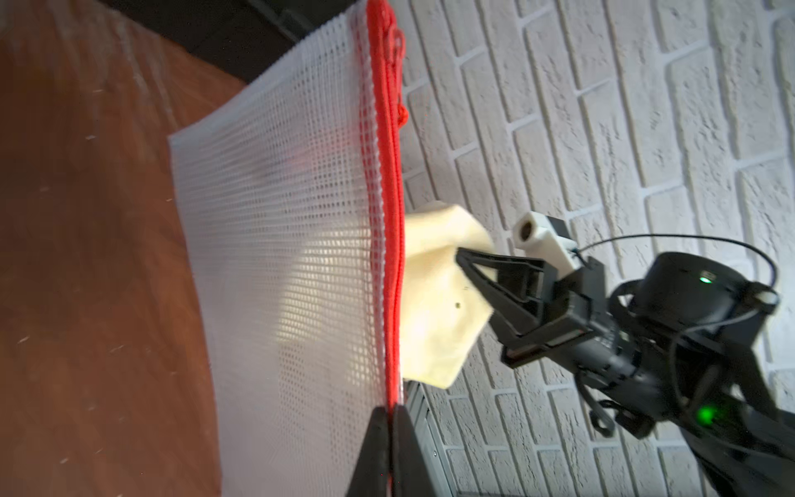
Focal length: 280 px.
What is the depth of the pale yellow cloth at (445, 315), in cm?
23.4
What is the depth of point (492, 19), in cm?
40.5
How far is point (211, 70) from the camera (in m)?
0.297
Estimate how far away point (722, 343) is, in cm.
20.4
